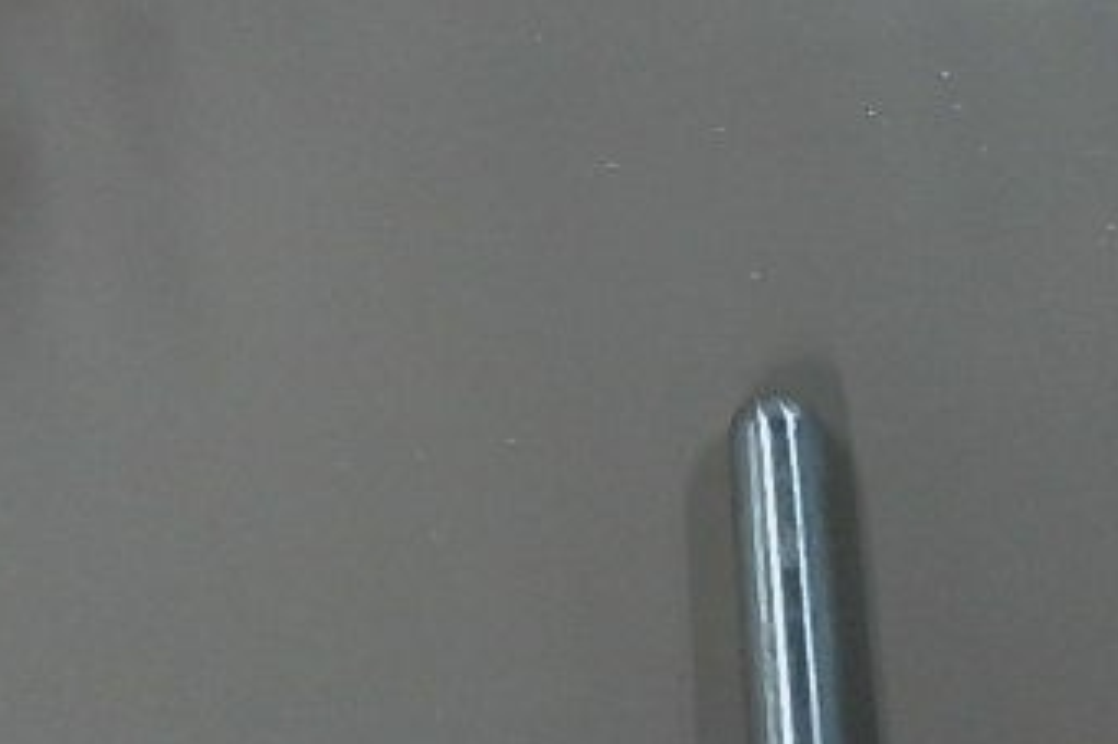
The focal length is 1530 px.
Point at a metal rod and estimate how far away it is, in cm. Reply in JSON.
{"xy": [778, 457], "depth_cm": 38.5}
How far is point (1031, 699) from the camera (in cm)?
39.0
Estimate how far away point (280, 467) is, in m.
0.387
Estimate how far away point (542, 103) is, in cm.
41.7
